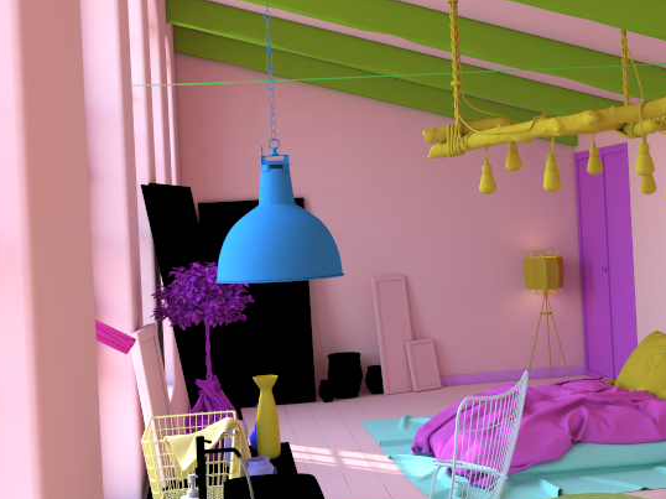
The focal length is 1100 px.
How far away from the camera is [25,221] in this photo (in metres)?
2.37

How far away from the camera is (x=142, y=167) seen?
670 centimetres

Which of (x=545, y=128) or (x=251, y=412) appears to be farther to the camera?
(x=251, y=412)

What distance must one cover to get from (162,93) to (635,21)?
12.7 ft

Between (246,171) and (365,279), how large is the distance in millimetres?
1778

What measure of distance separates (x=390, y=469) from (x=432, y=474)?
1.46ft

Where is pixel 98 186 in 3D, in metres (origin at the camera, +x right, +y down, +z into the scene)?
(-1.03, -0.28, 4.93)

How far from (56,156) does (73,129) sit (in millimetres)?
379

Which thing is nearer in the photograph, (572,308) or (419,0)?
(419,0)

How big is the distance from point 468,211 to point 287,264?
830 cm

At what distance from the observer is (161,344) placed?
7000 mm

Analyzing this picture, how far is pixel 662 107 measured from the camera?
225 inches

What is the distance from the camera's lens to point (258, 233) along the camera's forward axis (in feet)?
14.3

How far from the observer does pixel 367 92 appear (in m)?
12.1

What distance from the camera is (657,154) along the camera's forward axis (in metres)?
10.1

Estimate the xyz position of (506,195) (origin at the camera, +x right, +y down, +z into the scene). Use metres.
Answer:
(1.99, -0.62, 12.47)

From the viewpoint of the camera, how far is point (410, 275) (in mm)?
12372

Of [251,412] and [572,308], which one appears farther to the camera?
[572,308]

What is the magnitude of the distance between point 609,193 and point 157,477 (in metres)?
7.93

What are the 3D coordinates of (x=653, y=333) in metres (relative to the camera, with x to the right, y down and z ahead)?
(2.90, 0.77, 9.79)

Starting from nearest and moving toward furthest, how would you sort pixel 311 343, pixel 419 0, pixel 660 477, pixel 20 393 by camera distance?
pixel 20 393
pixel 660 477
pixel 419 0
pixel 311 343

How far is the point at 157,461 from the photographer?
4.85 metres

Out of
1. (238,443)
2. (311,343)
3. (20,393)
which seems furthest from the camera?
(311,343)
